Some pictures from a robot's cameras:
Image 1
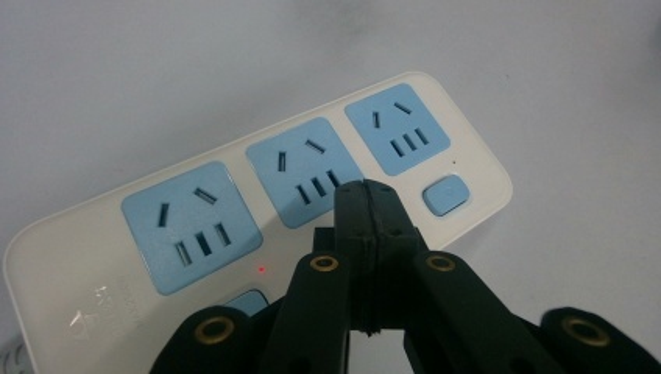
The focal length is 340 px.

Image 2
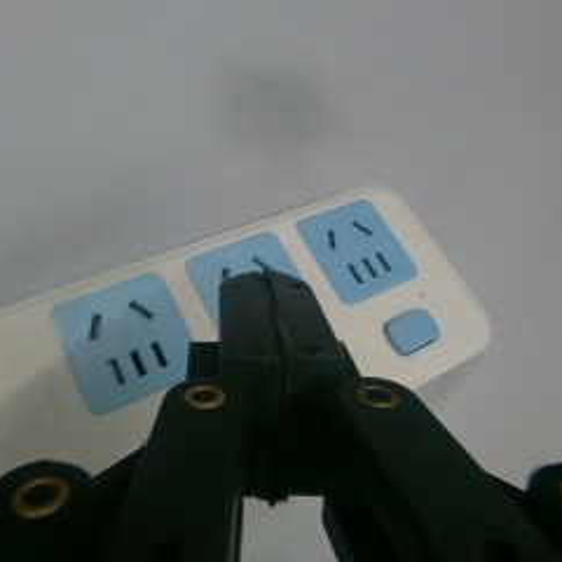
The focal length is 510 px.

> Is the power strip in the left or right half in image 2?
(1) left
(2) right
1
